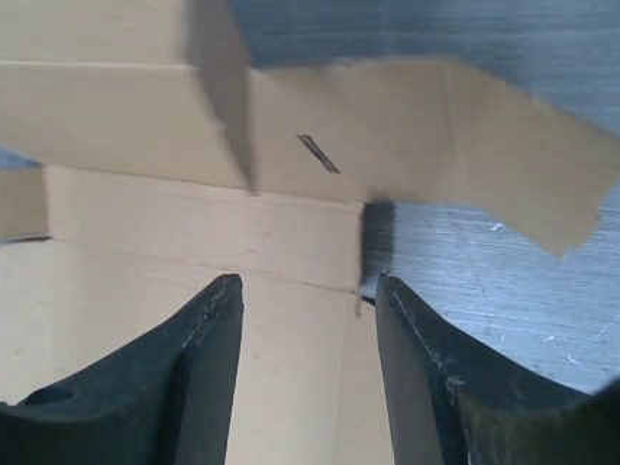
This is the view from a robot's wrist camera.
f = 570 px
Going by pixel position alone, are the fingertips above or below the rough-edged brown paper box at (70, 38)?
below
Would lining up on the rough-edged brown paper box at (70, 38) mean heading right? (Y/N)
N
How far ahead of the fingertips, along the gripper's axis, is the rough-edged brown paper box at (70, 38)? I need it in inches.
3.3 inches
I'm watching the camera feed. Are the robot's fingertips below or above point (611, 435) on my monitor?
above
